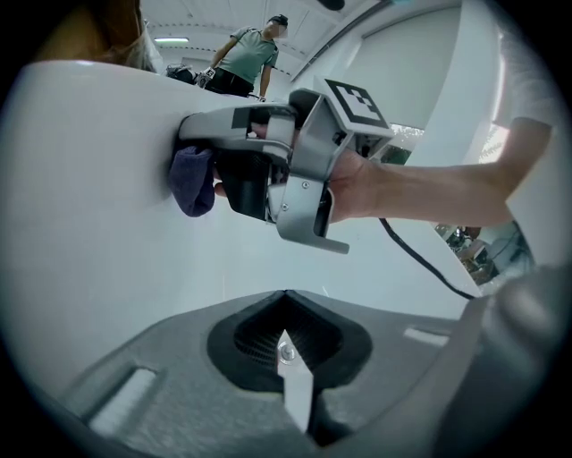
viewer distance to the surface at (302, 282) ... 50 cm.
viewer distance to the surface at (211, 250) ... 33 cm.
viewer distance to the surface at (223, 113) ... 10 cm.
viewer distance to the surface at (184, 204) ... 12 cm.
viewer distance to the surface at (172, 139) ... 10 cm.
